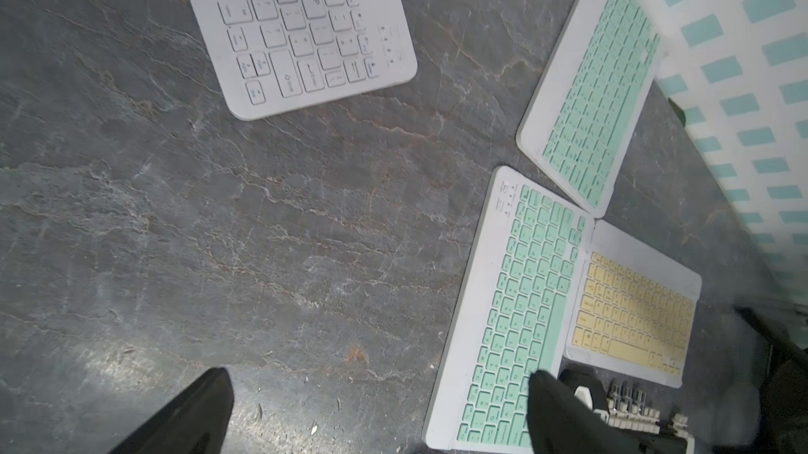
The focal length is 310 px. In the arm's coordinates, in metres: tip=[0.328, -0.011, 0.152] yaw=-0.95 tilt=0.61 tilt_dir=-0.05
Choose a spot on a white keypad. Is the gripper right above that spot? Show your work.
White keypad: at (299, 31)
Going straight down, the gripper lands at: (300, 289)
Gap right in the picture ≈ -0.001 m
Gap up in the picture ≈ 0.173 m
Picture right, in the arm's axes = (cos(yaw), sin(yaw)) = (cos(-0.95), sin(-0.95)) = (0.582, -0.813)
Picture up, in the arm's axes = (-sin(yaw), cos(yaw)) = (0.813, 0.582)
Move = gap right · picture right + gap up · picture up = -0.001 · (0.582, -0.813) + 0.173 · (0.813, 0.582) = (0.140, 0.101) m
Goal = tip + move = (0.328, -0.011) + (0.140, 0.101) = (0.468, 0.090) m
Distance to move = √(0.140² + 0.101²) = 0.173 m
Lined up (within 0.02 m)? 0.173 ≥ 0.02, so no
